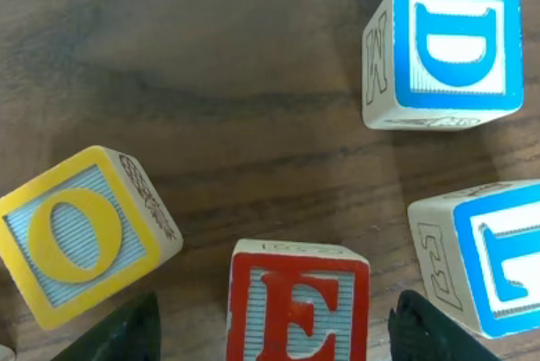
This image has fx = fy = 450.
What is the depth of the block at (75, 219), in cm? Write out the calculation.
Physical span ~ 2.9 cm
Endpoints: (47, 172), (117, 291)
Span in the image = sqrt((117 - 47)**2 + (291 - 172)**2) = 138 px
Depth = focal length * physical span / span in the image = 450 * 2.9 / 138 = 9.5 cm
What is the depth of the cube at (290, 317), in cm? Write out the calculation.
Physical span ~ 2.8 cm
Endpoints: (229, 314), (367, 322)
Span in the image = sqrt((367 - 229)**2 + (322 - 314)**2) = 138 px
Depth = focal length * physical span / span in the image = 450 * 2.8 / 138 = 9.1 cm
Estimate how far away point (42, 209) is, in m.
0.094
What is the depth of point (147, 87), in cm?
12.7
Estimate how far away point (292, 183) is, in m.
0.127
